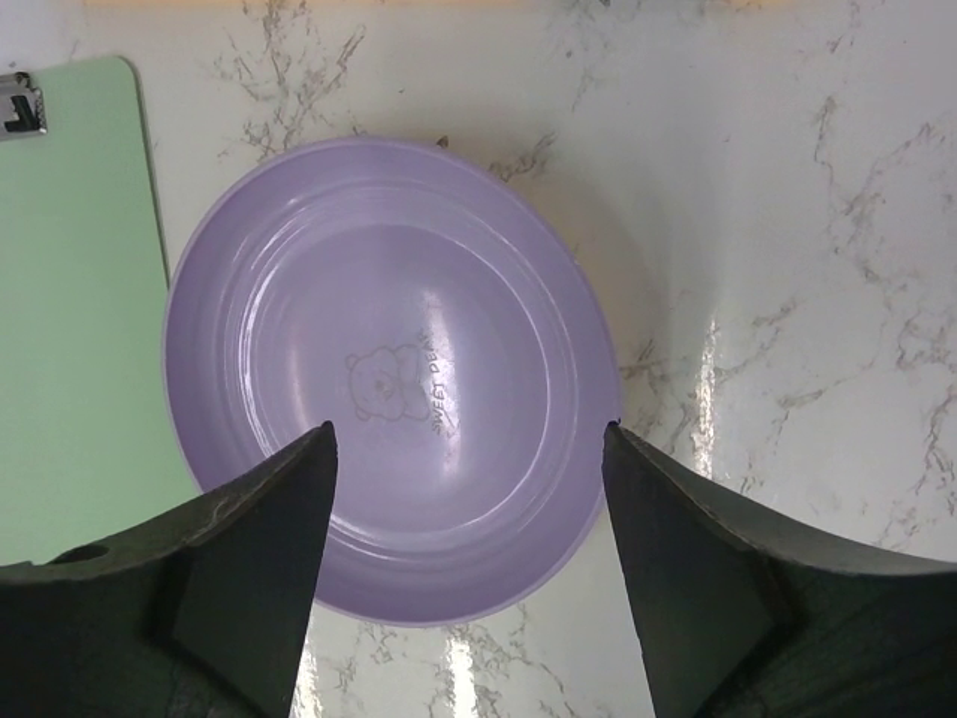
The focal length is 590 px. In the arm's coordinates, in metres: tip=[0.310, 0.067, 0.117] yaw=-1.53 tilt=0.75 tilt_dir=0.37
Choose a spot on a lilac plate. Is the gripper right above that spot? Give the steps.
Lilac plate: at (370, 284)
Where the gripper would land: (540, 371)
Error right in the image: about -0.073 m
Error up in the image: about 0.035 m
Image right, in the arm's axes = (cos(yaw), sin(yaw)) = (cos(-1.53), sin(-1.53)) = (0.041, -0.999)
Image up, in the arm's axes = (-sin(yaw), cos(yaw)) = (0.999, 0.041)
Move = error right * image right + error up * image up = -0.073 * (0.041, -0.999) + 0.035 * (0.999, 0.041) = (0.032, 0.074) m
Target = tip + move = (0.310, 0.067) + (0.032, 0.074) = (0.342, 0.141) m
Length of the move = sqrt(0.032^2 + 0.074^2) = 0.081 m
Lined up (within 0.02 m)? 0.081 >= 0.02, so no
